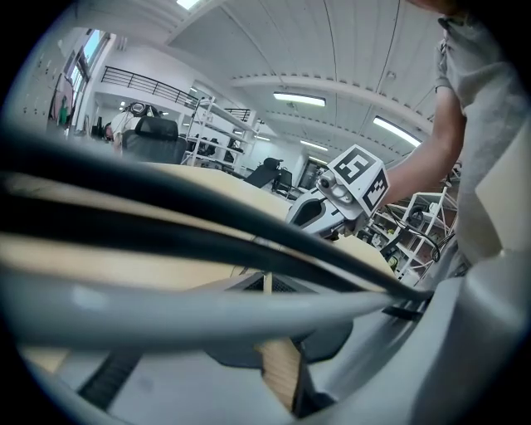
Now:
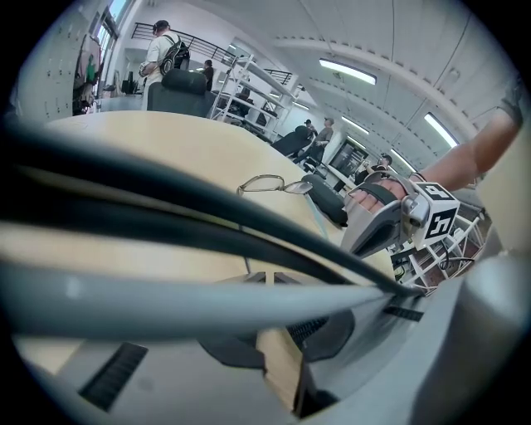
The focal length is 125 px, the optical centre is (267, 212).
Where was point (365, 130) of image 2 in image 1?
[323, 147]
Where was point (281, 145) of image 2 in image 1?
[254, 178]
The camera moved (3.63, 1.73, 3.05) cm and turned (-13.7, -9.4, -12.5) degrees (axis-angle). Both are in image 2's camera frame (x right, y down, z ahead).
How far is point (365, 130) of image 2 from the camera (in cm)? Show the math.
In image 1: (323, 147)
Lens distortion: too large to triangulate
Depth by eye ~ 351.5 cm
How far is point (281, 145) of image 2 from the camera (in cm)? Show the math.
In image 1: (254, 178)
Lens distortion: small
Corrected for the turn = (254, 178) rotated by (13.7, 9.4, 12.5) degrees = (286, 143)
Parallax in x = 286 - 281 = 5 px, too small to triangulate
Depth by eye ~ 141.7 cm
